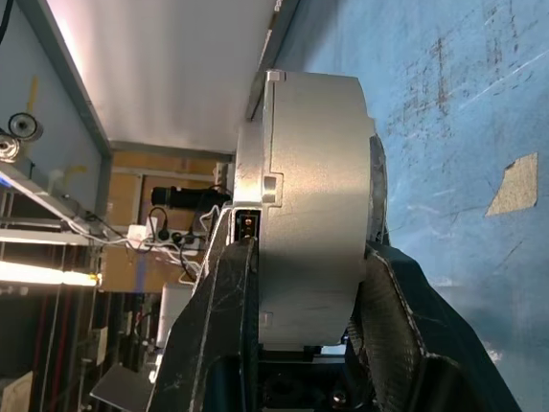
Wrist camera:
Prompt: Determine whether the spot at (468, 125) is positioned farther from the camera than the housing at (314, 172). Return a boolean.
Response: True

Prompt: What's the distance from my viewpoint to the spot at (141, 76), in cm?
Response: 85.9 cm.

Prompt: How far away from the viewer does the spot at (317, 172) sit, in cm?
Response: 8.5 cm.

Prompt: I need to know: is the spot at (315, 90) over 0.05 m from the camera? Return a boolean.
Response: True

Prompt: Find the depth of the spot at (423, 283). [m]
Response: 0.073 m.

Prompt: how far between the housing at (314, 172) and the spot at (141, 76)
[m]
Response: 0.886 m.

